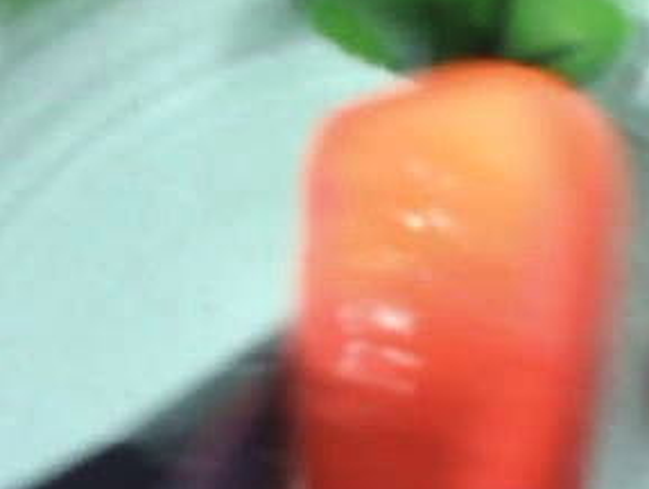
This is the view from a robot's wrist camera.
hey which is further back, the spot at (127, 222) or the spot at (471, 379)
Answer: spot at (127, 222)
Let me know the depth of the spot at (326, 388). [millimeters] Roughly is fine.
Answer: 110
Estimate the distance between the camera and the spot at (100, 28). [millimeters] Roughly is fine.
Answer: 173
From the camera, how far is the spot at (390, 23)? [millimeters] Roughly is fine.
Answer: 133
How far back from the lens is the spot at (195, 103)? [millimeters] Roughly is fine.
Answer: 165
